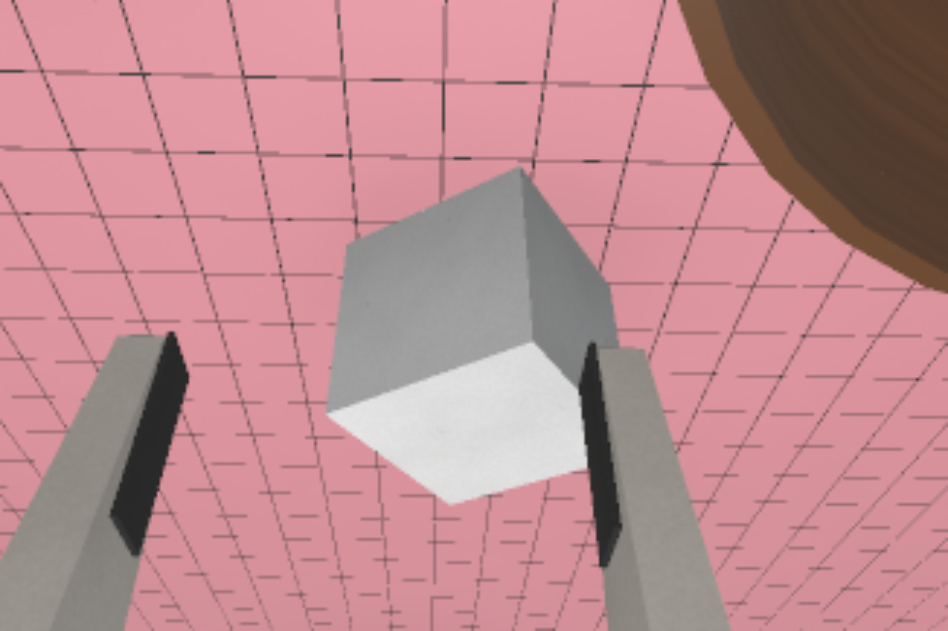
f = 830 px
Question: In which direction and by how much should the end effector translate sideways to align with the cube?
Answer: Right: 0.6in

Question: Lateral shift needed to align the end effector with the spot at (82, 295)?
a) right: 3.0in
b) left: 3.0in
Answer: b)

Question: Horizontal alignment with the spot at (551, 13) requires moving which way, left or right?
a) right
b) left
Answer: a)

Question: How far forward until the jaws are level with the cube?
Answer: 0.3in

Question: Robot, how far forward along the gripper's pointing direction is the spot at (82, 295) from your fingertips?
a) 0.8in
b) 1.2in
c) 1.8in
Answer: c)

